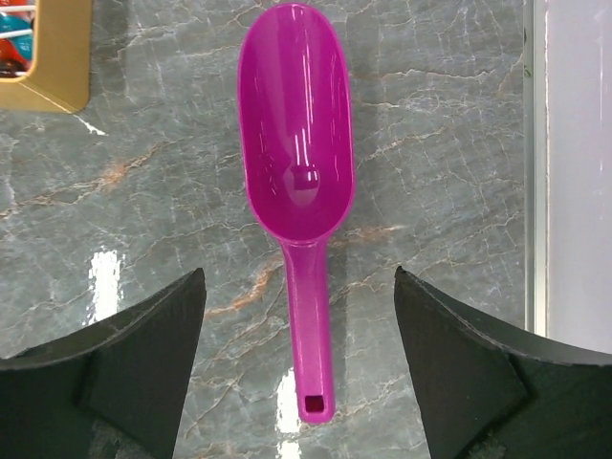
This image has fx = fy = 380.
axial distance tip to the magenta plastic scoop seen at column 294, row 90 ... 101 mm
